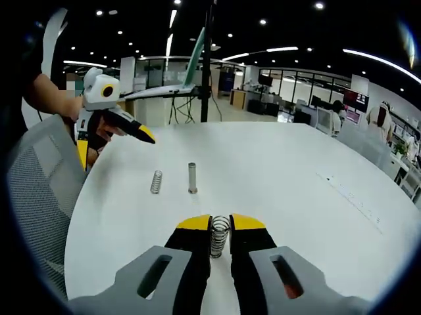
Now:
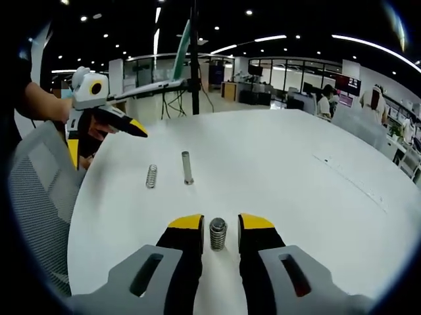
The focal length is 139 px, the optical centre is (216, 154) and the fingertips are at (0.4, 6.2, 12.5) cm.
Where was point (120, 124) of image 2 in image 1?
[128, 128]
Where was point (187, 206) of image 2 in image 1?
[189, 214]
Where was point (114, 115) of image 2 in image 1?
[123, 119]
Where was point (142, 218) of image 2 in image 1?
[145, 223]
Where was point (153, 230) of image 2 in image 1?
[155, 235]
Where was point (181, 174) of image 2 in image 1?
[186, 182]
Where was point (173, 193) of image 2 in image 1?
[177, 200]
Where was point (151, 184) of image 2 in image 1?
[155, 190]
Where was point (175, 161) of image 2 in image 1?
[181, 168]
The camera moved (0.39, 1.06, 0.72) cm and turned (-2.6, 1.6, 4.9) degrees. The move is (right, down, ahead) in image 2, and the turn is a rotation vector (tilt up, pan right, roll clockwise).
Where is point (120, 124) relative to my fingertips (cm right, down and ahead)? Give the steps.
In image 1: (128, 128)
Lens distortion: too large to triangulate
Estimated depth ≈ 22.7 cm
Right of the camera ≈ -19.3 cm
Down from the camera ≈ -6.1 cm
Offset = (right, down, depth) − fingertips = (-19.3, -6.1, 22.7) − (0.4, 6.2, 12.5) = (-19.7, -12.3, 10.2) cm
Between the fingers? no
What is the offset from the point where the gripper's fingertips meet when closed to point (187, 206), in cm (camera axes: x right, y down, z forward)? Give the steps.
In image 1: (189, 214)
Lens distortion: small
Without the rotation = (189, 214) rotated by (2.6, -1.6, -4.9) degrees = (190, 209)
Shift in x = 190 − 187 = 3 px, too small to triangulate
Estimated depth ≈ 18.9 cm
Right of the camera ≈ -4.2 cm
Down from the camera ≈ 7.5 cm
Offset = (right, down, depth) − fingertips = (-4.2, 7.5, 18.9) − (0.4, 6.2, 12.5) = (-4.6, 1.3, 6.4) cm
Between the fingers? no
